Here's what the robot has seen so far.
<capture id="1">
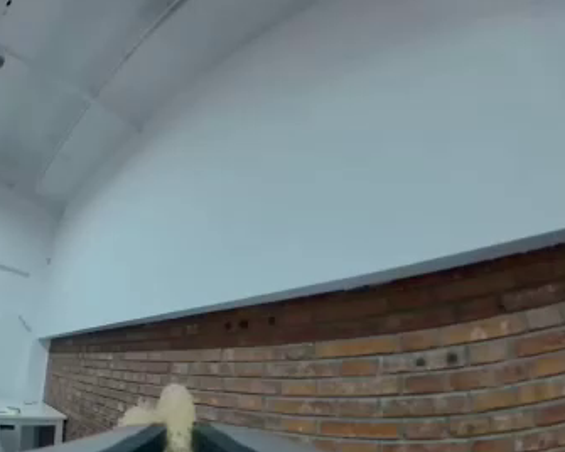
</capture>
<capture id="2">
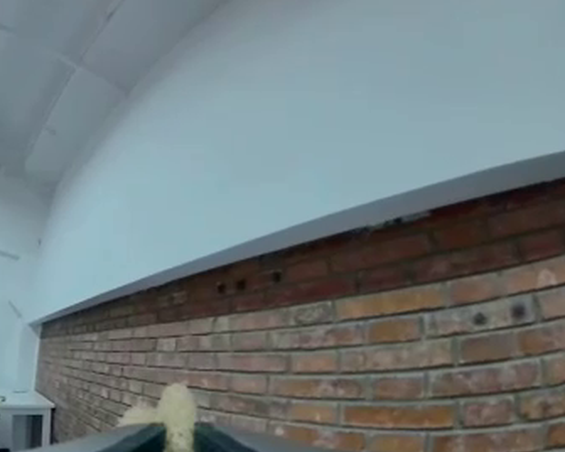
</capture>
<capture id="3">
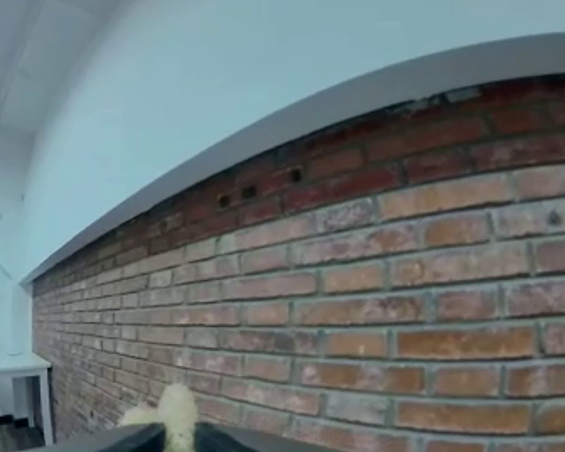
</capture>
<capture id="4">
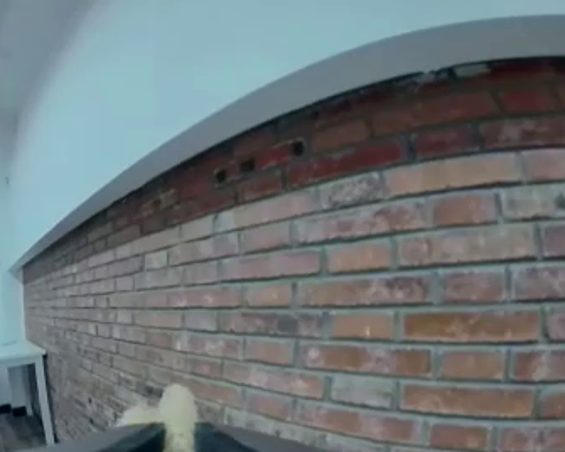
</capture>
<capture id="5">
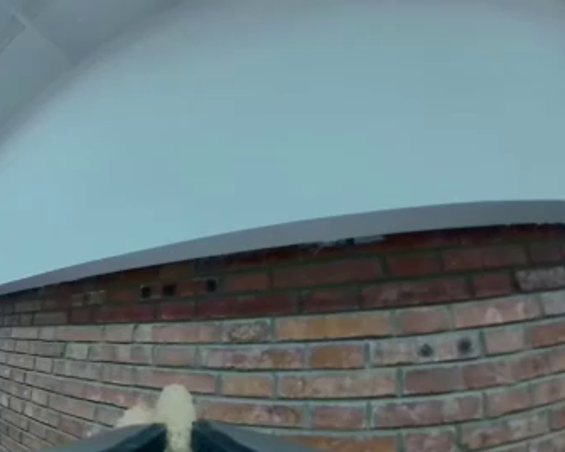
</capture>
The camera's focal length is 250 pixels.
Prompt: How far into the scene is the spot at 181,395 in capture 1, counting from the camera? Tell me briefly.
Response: I'd say 0.10 m.

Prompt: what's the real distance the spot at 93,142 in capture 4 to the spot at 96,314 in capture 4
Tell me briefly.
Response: Somewhere around 0.66 m.

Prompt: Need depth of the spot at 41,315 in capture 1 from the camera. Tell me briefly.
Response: About 1.62 m.

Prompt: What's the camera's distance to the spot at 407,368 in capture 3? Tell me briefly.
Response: Approximately 0.39 m.

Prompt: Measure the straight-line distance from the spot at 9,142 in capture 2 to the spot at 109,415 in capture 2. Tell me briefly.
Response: Somewhere around 2.73 m.

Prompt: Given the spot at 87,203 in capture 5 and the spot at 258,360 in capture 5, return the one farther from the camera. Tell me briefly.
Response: Looks like the spot at 87,203 in capture 5.

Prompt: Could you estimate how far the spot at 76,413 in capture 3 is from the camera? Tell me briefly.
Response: The depth is 0.76 m.

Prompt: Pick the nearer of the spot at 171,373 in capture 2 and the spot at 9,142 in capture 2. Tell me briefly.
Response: That's the spot at 171,373 in capture 2.

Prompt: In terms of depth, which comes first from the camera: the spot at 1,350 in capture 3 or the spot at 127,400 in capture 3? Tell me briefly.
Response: I'd say the spot at 127,400 in capture 3.

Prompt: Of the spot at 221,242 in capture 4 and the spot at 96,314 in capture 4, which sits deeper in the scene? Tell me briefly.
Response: My answer is the spot at 96,314 in capture 4.

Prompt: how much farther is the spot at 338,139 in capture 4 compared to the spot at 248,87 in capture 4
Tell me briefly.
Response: by 0.07 m

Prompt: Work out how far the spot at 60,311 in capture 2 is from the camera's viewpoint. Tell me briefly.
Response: 1.09 m from the camera.

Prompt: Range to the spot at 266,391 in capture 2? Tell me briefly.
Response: Looks like 0.57 m.

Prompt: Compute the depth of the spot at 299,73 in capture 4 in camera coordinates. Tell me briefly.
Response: Somewhere near 0.43 m.

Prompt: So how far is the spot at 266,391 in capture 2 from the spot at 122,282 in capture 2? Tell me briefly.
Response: Estimated: 0.67 m.

